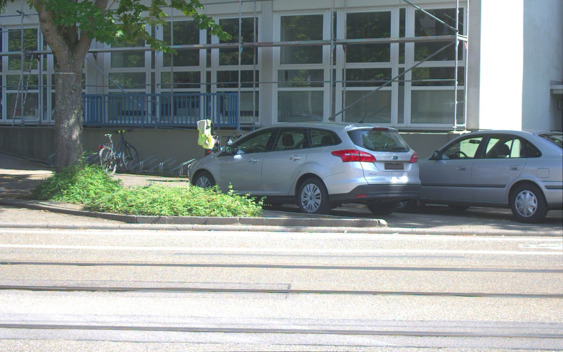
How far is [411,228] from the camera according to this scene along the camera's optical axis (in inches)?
572

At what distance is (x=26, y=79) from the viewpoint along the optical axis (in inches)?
1215

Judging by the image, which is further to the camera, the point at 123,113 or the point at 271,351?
the point at 123,113

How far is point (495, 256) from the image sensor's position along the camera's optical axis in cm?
1136

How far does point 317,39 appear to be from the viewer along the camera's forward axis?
89.9 ft

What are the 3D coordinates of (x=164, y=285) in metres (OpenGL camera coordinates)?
(-1.04, -1.01, -9.03)

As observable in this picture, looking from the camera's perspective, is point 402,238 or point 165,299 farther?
point 402,238

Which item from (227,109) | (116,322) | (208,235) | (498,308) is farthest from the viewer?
(227,109)

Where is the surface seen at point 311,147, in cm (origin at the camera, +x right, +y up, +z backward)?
(50, 39, -1568)

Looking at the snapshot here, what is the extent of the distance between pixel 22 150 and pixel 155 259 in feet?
59.2

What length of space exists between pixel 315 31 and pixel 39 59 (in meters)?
9.46

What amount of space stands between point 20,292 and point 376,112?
702 inches

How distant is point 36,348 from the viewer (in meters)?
6.47

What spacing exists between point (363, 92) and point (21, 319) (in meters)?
18.0

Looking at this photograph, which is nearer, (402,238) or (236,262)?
(236,262)

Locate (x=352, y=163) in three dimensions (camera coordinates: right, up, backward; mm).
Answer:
(1081, 131, -14889)

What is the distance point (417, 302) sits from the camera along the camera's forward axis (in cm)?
836

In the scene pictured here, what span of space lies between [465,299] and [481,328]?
1236 millimetres

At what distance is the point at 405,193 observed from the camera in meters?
15.1

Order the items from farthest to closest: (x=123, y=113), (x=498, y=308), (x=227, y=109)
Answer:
1. (x=123, y=113)
2. (x=227, y=109)
3. (x=498, y=308)

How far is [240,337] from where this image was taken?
6.92 metres

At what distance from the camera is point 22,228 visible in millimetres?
13988

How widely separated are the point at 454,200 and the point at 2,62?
22602 mm
